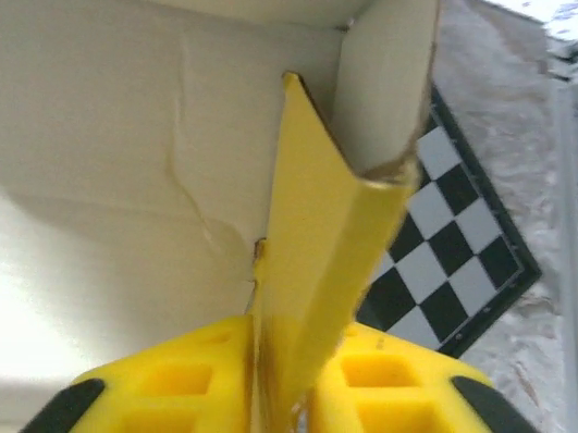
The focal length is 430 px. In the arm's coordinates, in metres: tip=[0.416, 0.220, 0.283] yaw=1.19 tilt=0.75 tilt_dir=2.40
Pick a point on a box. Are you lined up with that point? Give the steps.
Box: at (103, 95)
Where the gripper would land if it went straight down: (173, 297)
Offset right in the picture: about -0.044 m
Offset up in the picture: about 0.069 m
Picture right, in the arm's axes = (cos(yaw), sin(yaw)) = (cos(1.19), sin(1.19)) = (0.372, 0.928)
Picture up, in the arm's axes = (-sin(yaw), cos(yaw)) = (-0.928, 0.372)
Move = offset right * picture right + offset up * picture up = -0.044 * (0.372, 0.928) + 0.069 * (-0.928, 0.372) = (-0.080, -0.015) m
Goal = tip + move = (0.416, 0.220) + (-0.080, -0.015) = (0.336, 0.205) m
Distance to move = sqrt((-0.080)^2 + (-0.015)^2) = 0.081 m
Lined up (within 0.02 m)? 0.081 >= 0.02, so no
